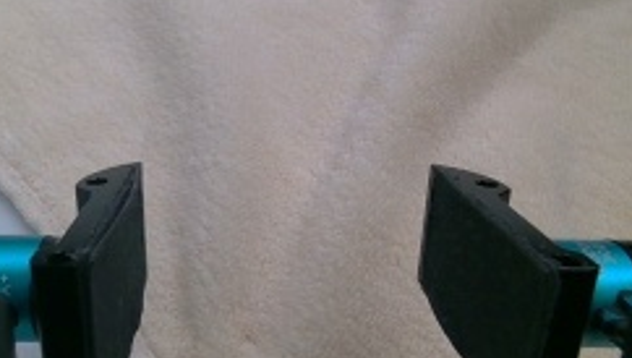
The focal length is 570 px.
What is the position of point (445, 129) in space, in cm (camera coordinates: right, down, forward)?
(4.1, -1.6, 19.5)

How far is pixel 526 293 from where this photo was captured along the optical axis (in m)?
0.078

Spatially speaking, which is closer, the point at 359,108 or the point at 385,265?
the point at 385,265

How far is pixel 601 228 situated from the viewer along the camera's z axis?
7.13 inches

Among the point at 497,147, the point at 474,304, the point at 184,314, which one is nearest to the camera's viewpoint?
the point at 474,304

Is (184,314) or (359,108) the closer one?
(184,314)

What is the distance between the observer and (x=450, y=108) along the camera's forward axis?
7.92 inches

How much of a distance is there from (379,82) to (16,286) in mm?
153

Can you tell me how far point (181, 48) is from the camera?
19.8cm

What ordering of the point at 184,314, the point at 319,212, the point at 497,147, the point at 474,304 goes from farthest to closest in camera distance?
the point at 497,147
the point at 319,212
the point at 184,314
the point at 474,304

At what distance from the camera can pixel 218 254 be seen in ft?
0.502

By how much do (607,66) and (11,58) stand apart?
8.49 inches

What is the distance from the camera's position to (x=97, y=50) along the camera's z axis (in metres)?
0.191

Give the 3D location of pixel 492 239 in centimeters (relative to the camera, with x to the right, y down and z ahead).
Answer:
(2.5, 0.9, 8.6)

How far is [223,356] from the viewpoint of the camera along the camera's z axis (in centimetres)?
13.7

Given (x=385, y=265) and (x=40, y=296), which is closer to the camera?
(x=40, y=296)

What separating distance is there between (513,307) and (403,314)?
0.075m

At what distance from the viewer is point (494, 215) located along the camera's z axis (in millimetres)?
87

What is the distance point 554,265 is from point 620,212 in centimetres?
12.7

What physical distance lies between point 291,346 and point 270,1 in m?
0.136

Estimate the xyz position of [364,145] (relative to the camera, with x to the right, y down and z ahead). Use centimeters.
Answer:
(1.4, -1.1, 18.5)

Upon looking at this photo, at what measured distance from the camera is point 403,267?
16.1 cm

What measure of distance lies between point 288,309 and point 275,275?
0.010 metres
